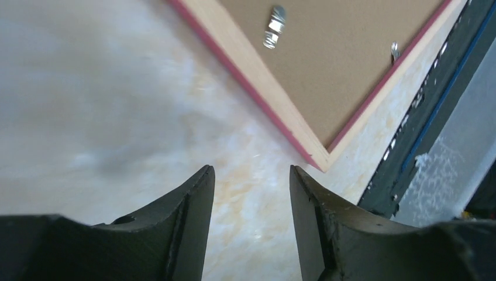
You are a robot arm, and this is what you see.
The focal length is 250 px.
The brown backing board at (327, 61) - right of the hand or not? (yes/no)
Answer: yes
How far forward along the gripper's axis does the brown backing board at (327, 61) sit relative to the gripper's fingertips?
Answer: 0.088 m
